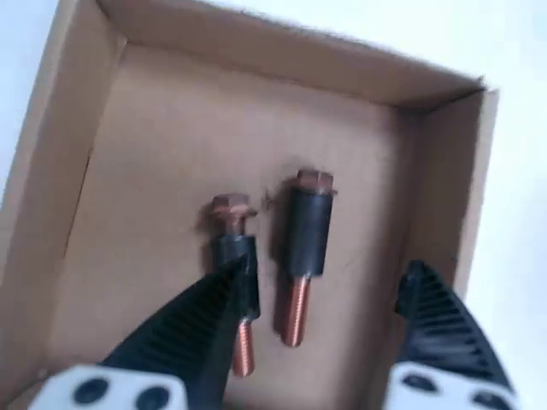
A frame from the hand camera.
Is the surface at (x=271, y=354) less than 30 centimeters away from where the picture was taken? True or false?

true

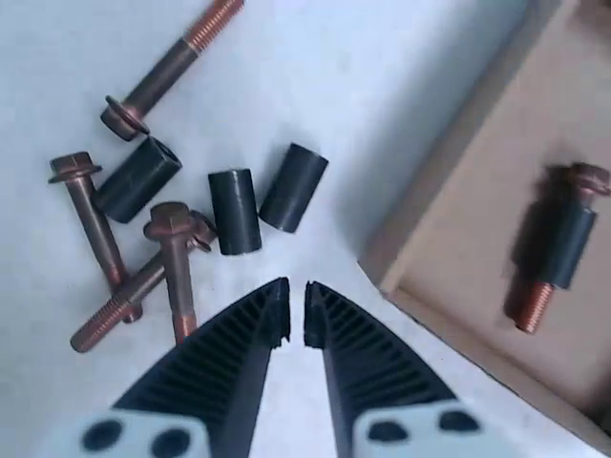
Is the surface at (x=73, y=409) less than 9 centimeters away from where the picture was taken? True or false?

false

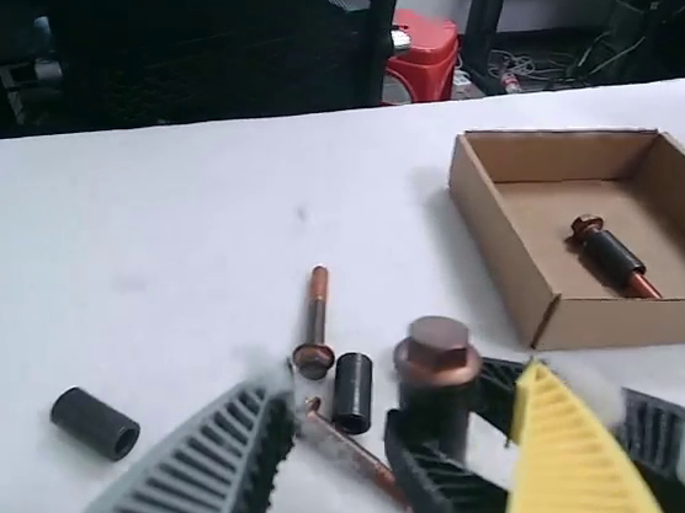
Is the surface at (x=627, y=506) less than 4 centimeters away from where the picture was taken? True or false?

false

